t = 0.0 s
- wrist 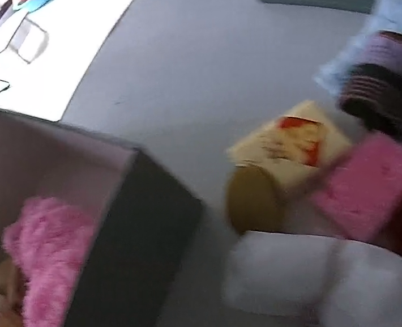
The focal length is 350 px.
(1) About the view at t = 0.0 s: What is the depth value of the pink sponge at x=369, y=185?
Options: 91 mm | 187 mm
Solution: 187 mm
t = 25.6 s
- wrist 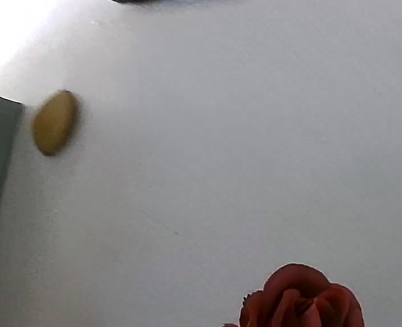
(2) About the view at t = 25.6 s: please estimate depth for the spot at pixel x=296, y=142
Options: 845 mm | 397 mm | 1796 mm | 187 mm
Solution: 187 mm
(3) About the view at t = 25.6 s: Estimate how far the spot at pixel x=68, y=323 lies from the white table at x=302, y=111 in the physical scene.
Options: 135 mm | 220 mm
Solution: 220 mm
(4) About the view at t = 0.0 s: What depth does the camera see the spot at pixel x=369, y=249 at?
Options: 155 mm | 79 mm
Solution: 155 mm
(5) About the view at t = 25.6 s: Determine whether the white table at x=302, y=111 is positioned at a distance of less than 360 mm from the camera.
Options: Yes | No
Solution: Yes
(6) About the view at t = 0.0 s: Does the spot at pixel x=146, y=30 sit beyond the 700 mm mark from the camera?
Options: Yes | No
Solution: No
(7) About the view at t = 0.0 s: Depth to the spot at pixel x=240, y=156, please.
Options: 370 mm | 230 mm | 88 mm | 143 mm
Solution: 230 mm
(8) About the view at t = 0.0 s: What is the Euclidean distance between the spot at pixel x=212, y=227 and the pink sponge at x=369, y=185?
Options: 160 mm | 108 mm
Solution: 108 mm
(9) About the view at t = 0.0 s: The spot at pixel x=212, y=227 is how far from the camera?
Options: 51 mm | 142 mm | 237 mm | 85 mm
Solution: 237 mm
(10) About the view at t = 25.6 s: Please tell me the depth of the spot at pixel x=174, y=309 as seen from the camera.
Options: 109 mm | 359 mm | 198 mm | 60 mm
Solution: 198 mm
